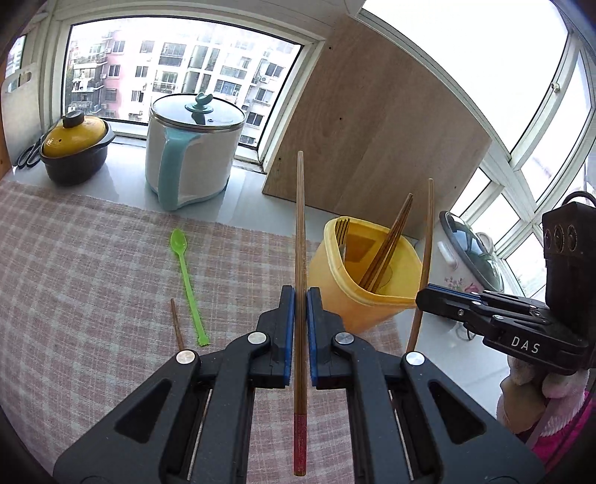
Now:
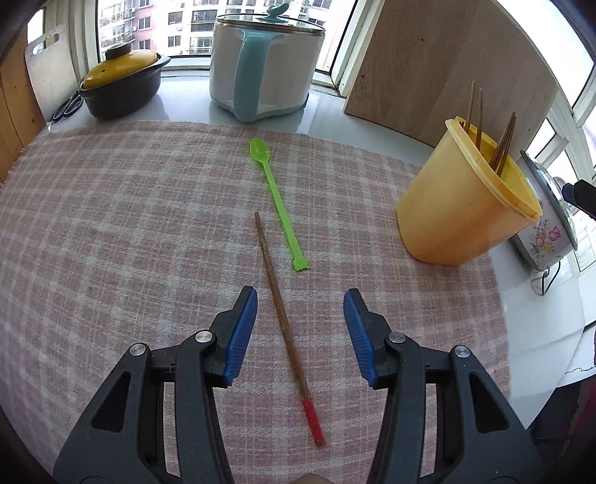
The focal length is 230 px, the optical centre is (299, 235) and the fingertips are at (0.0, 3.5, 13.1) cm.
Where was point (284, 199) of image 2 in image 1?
[194, 287]
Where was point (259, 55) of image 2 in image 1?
[176, 156]
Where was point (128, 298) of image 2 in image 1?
[84, 357]
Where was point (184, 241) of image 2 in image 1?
[120, 318]
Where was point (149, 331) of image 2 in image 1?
[100, 381]
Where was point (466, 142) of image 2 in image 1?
[334, 249]
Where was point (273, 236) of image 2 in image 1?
[184, 318]
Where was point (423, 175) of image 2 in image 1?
[308, 268]
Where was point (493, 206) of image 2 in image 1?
[356, 304]
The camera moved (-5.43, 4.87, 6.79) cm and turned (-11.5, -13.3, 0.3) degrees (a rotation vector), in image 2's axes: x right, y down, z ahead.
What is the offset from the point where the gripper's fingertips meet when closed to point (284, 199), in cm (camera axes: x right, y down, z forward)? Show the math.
Match in image 1: (194, 287)
Lens distortion: too large to triangulate
Depth by eye ≈ 24.1 cm
Right of the camera = (x − centre x) × depth ÷ focal length = (284 − 299) × 24.1 ÷ 230 = -1.6 cm
Down from the camera = (y − centre y) × depth ÷ focal length = (199 − 235) × 24.1 ÷ 230 = -3.8 cm
From the fingertips = (right, down, depth) − fingertips = (-1.6, -3.8, 24.1) − (0.0, 3.5, 13.1) = (-1.6, -7.3, 11.0) cm
Between the fingers? no
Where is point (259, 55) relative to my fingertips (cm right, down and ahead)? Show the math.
Match in image 1: (176, 156)
Lens distortion: too large to triangulate
Depth by eye ≈ 19.3 cm
Right of the camera ≈ -4.4 cm
Down from the camera ≈ -19.8 cm
From the fingertips = (right, down, depth) − fingertips = (-4.4, -19.8, 19.3) − (0.0, 3.5, 13.1) = (-4.4, -23.3, 6.2) cm
Between the fingers? no
